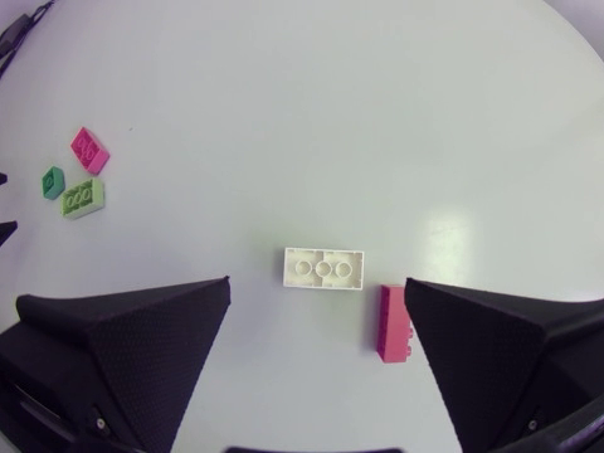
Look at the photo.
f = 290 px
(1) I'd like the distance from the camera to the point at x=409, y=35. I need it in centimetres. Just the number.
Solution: 27.1
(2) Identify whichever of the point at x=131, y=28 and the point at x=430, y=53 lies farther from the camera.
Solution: point at x=131, y=28
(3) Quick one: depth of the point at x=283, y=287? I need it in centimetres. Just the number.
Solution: 24.9
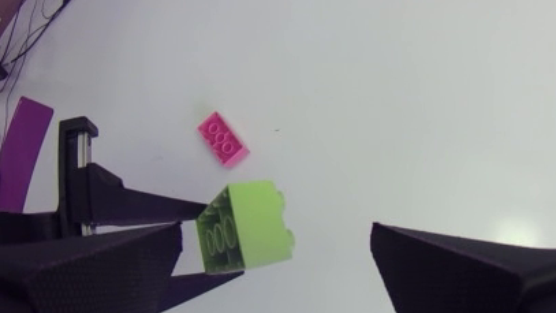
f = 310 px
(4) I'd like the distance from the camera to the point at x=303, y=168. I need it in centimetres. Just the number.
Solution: 33.7
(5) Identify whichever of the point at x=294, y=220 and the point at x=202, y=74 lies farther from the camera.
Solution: point at x=202, y=74
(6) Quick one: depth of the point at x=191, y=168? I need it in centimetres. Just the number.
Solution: 38.1
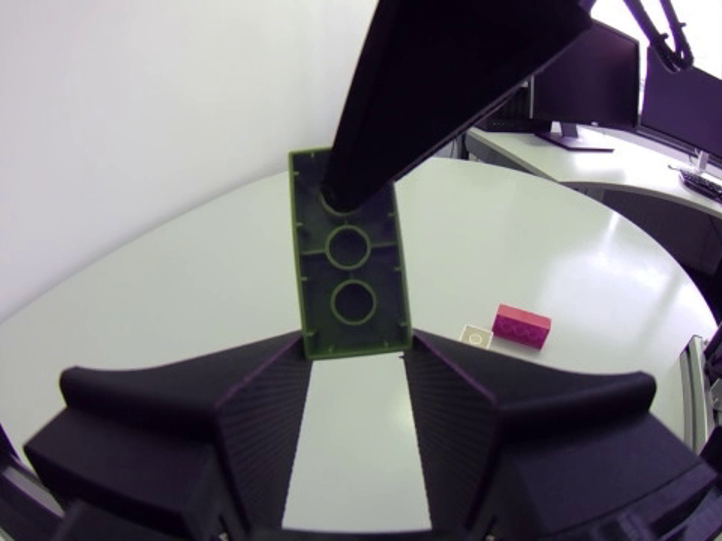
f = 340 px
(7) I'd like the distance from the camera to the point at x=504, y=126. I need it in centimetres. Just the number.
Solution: 114.3
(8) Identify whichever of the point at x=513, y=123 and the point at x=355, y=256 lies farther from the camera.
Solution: point at x=513, y=123
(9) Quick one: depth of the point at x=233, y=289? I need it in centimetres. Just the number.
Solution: 43.1
